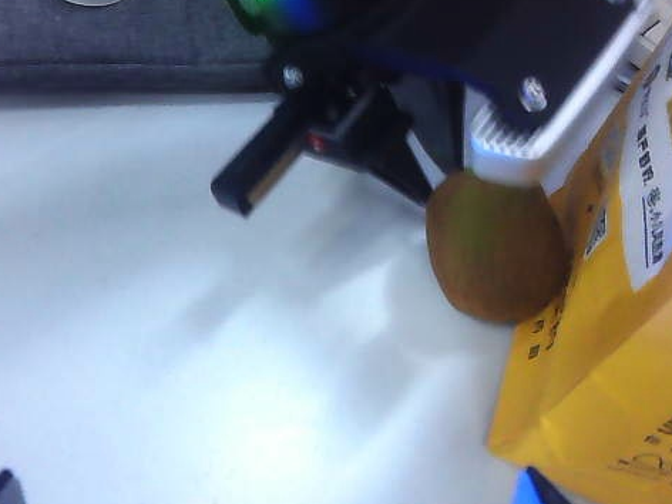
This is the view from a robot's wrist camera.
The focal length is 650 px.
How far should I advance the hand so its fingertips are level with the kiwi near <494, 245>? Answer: roughly 160 millimeters
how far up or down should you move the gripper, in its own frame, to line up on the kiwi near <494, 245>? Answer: 63 millimeters down
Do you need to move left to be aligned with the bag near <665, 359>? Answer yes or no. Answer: no
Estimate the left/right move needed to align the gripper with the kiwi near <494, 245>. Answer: 72 millimeters right
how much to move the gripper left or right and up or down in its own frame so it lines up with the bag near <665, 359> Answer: 101 millimeters right, 45 millimeters down
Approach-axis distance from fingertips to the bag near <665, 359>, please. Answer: roughly 76 millimeters
